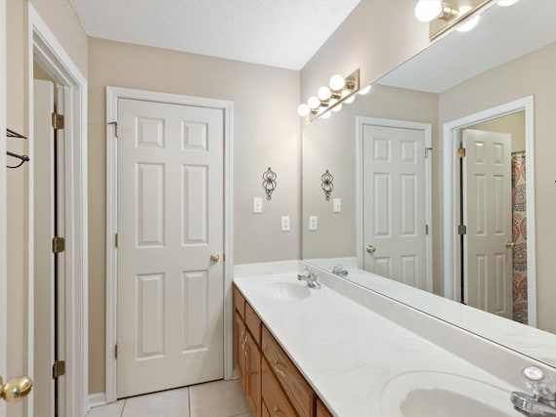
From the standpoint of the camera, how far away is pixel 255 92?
2214 mm

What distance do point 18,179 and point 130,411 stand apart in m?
1.59

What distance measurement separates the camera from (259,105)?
222 centimetres

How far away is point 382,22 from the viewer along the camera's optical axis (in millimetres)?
1462

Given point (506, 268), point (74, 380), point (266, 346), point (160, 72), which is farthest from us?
point (160, 72)

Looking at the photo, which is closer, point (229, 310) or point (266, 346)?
point (266, 346)

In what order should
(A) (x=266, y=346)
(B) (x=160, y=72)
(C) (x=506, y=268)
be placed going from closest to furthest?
(C) (x=506, y=268) → (A) (x=266, y=346) → (B) (x=160, y=72)

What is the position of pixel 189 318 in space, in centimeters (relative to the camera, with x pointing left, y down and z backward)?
(64, 80, -205)

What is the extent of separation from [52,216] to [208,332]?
126cm

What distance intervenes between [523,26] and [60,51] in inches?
74.3

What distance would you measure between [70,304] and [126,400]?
30.8 inches

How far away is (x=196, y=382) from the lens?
81.3 inches

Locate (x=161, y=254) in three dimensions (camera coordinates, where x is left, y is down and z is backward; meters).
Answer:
(0.81, 0.32, -1.99)

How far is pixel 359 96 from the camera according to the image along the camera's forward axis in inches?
65.8

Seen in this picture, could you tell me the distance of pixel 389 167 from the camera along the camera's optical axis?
58.9 inches

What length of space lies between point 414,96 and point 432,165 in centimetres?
34

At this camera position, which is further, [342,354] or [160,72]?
[160,72]

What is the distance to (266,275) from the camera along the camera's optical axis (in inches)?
87.1

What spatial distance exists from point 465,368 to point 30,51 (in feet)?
6.38

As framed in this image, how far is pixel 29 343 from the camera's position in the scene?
1076 mm

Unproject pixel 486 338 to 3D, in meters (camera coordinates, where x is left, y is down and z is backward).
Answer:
(-0.68, 0.43, -0.96)

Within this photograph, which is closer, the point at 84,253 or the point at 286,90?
the point at 84,253

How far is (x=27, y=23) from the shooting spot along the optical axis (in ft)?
3.48
